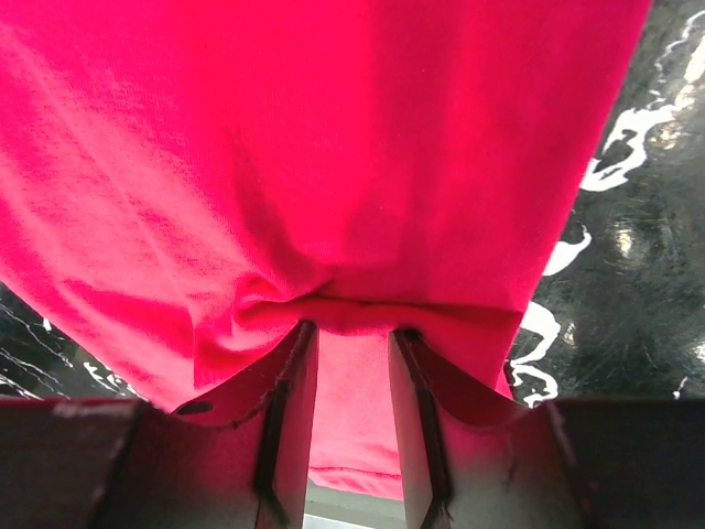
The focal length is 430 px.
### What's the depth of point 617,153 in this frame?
About 9.1 centimetres from the camera.

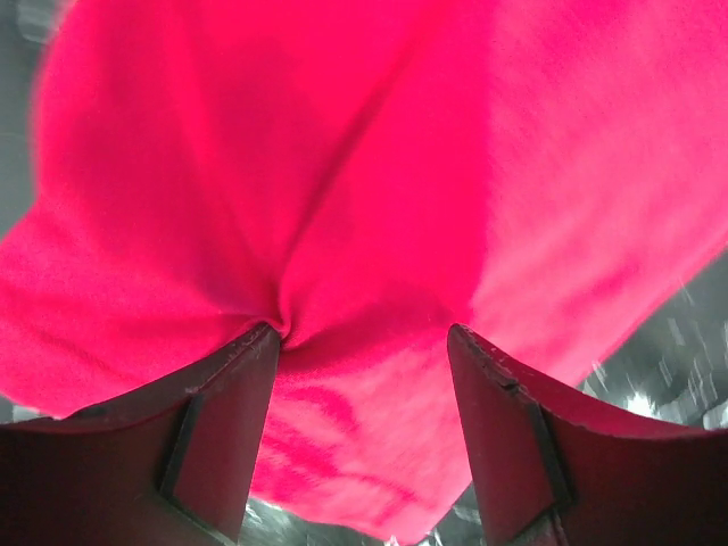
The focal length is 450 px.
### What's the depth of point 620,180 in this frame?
About 13.1 centimetres from the camera.

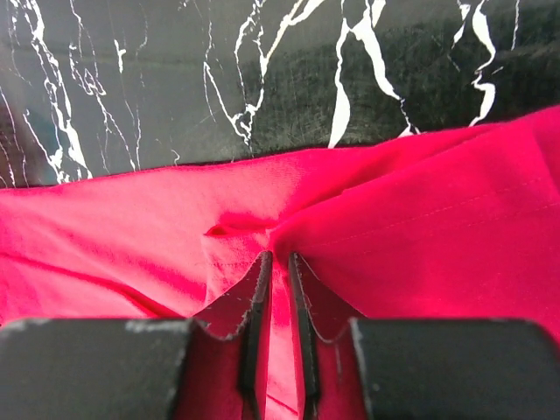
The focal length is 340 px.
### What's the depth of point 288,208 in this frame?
About 14.9 centimetres from the camera.

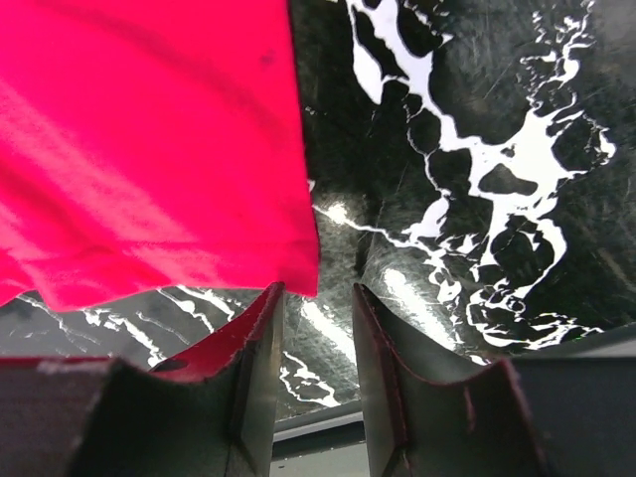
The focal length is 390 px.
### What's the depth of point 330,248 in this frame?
About 14.5 centimetres from the camera.

